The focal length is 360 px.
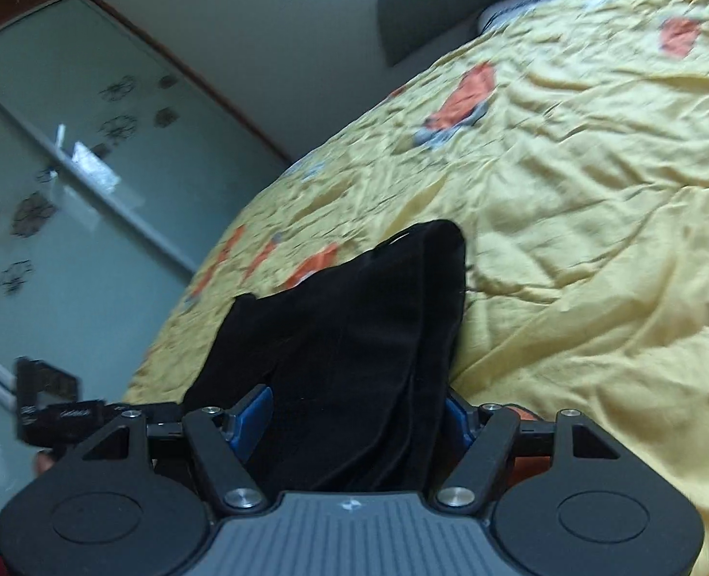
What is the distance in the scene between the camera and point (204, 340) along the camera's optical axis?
1.552ft

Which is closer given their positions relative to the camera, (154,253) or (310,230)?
(310,230)

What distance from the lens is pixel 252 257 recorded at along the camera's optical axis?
0.561 metres

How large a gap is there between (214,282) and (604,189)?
628mm

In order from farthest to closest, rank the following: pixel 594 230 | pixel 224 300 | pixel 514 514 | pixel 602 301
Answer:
pixel 224 300
pixel 594 230
pixel 602 301
pixel 514 514

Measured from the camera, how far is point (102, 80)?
111.3 cm

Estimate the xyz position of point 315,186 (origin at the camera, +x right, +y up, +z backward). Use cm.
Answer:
(-6.2, 16.3, -56.6)

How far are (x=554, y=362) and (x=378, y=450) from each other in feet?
0.244

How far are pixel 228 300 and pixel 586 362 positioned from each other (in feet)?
1.610

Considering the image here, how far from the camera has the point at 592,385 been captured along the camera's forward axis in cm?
10.3

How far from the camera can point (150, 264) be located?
1.167 m

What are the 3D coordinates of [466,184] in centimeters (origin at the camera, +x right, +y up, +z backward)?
(7.9, 7.4, -24.3)

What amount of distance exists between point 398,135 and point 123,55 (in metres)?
1.655

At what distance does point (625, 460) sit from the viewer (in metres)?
0.055

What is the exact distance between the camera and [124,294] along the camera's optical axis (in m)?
1.072

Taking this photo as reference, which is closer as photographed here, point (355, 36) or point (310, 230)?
point (310, 230)

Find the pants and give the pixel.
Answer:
(355, 350)

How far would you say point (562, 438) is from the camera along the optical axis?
0.070 m
